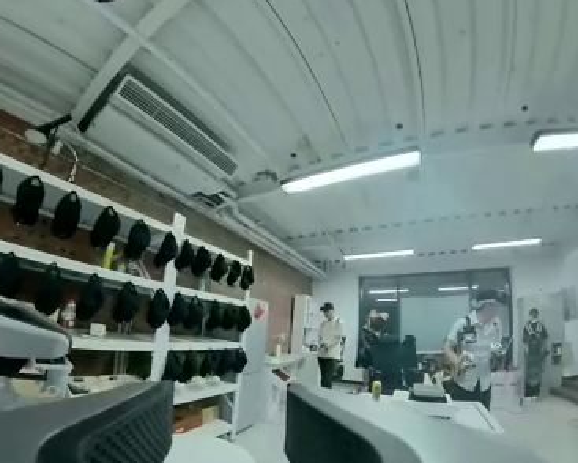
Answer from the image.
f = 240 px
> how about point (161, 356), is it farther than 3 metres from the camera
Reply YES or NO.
NO
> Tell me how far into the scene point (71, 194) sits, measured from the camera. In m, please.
Point (71, 194) lies at roughly 0.9 metres from the camera.
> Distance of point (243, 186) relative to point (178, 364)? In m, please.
The distance separating point (178, 364) and point (243, 186) is roughly 2.1 metres.
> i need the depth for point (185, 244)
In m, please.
In camera coordinates, point (185, 244) has a depth of 1.6 metres.
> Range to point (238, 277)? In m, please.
From the lens, point (238, 277) is about 2.1 metres away.
